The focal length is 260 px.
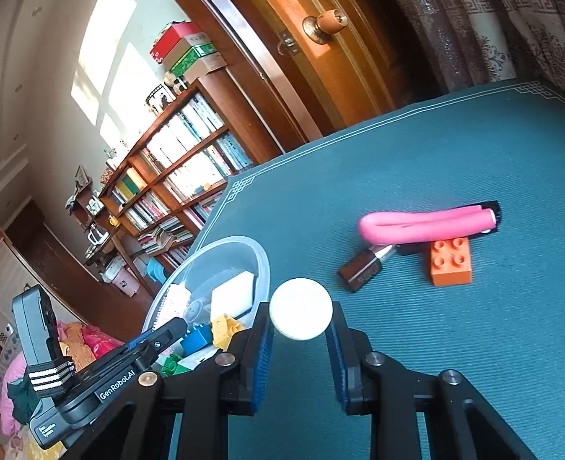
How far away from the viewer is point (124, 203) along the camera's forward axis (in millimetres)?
1900

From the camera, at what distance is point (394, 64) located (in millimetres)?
584

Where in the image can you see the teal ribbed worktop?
[511, 342]

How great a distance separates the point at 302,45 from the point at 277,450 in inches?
23.13

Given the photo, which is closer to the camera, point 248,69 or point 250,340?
point 250,340

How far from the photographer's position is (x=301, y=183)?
0.423 m

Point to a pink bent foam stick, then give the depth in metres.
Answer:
[427, 224], 0.174 metres

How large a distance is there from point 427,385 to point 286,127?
1.309 m

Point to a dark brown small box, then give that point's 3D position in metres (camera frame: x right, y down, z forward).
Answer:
(362,268), at (0.067, 0.032, 0.206)

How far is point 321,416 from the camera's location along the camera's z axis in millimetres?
151

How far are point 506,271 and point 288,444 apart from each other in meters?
0.212

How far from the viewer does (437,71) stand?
485 mm

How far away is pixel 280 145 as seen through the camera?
1.319 meters

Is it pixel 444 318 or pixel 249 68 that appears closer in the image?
pixel 444 318

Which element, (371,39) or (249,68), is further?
(249,68)

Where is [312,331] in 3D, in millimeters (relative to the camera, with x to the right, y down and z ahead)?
(12, 40, 97)

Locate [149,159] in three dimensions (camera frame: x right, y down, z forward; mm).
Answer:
(-856, -457, 1453)

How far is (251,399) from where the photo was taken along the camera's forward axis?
6.2cm

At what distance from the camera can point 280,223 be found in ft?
1.216

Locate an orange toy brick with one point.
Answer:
[452, 264]

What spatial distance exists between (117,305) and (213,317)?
129.99 inches
